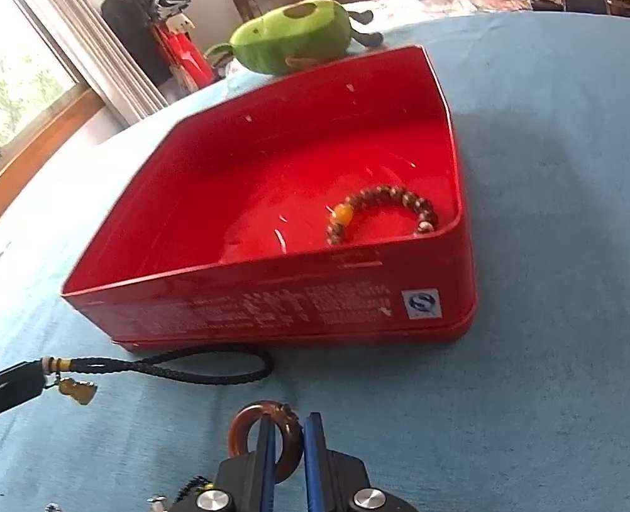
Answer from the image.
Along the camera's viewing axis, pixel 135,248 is 29 centimeters out.
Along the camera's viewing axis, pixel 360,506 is 7 centimeters out.
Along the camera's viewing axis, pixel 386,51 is 29 centimeters out.
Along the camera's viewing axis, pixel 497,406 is 14 centimeters out.
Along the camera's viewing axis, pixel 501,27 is 45 centimeters out.
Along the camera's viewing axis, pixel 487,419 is 14 centimeters out.
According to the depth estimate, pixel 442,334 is 17 centimeters from the camera.
